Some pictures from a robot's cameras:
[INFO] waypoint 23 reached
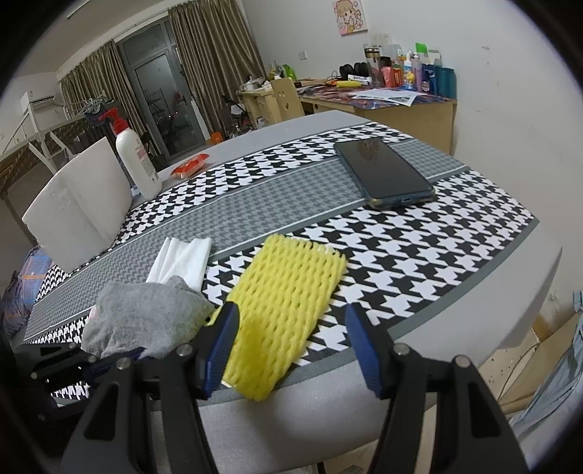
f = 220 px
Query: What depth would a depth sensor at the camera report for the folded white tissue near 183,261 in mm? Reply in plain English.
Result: It's about 190 millimetres away.
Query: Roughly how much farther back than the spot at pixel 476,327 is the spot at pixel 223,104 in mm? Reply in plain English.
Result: That's about 2810 millimetres.
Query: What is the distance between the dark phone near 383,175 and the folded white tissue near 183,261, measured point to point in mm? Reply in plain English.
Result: ~220 millimetres
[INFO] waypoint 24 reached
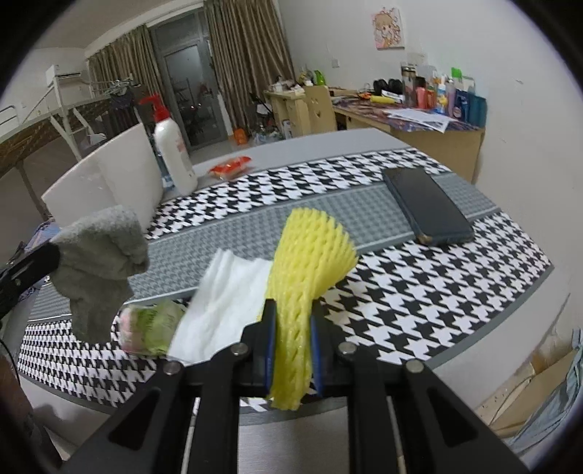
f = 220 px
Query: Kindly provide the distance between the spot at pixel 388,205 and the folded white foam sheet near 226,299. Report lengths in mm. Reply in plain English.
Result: Just about 216 millimetres.
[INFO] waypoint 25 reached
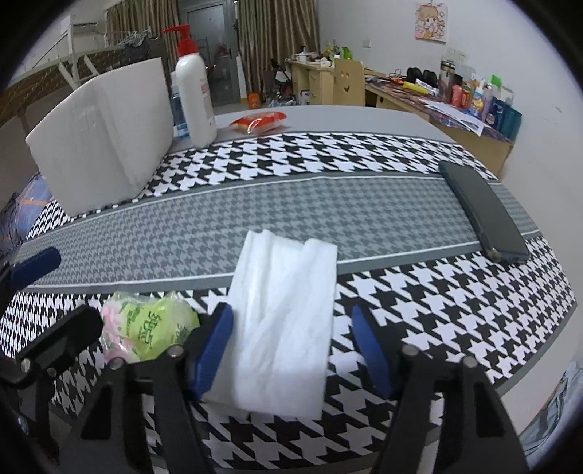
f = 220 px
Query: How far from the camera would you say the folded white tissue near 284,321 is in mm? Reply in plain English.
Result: Maybe 124 millimetres.
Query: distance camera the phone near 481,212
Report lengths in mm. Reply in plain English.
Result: It's about 170 millimetres away.
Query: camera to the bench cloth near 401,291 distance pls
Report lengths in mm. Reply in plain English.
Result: Depth: 137 millimetres.
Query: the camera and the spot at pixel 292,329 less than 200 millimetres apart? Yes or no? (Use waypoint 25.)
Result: Yes.
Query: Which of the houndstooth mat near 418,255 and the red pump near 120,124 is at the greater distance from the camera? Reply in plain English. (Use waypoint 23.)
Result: Looks like the red pump.
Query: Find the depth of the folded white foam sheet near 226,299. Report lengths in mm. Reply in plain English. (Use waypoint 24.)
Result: That's 178 millimetres.
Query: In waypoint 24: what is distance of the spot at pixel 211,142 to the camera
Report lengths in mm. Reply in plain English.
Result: 3472 millimetres.
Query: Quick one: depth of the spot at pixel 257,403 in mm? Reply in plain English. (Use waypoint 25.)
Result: Close to 96 millimetres.
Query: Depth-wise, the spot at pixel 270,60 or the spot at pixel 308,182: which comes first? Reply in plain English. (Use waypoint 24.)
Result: It's the spot at pixel 308,182.
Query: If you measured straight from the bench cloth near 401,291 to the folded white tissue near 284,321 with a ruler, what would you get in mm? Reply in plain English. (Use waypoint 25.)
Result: The distance is about 80 millimetres.
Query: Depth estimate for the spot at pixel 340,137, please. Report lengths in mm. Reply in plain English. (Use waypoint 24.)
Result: Looks like 474 millimetres.
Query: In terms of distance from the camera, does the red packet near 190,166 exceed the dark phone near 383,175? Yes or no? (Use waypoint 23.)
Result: Yes.
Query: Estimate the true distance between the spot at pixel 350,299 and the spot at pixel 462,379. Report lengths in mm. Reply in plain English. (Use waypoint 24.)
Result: Close to 118 millimetres.
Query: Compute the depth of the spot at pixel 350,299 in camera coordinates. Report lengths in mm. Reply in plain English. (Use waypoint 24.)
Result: Close to 177 millimetres.
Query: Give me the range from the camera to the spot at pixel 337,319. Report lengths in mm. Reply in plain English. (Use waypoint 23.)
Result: Its depth is about 137 millimetres.
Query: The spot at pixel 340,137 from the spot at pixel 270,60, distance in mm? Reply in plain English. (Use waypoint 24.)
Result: Estimated: 3496 millimetres.
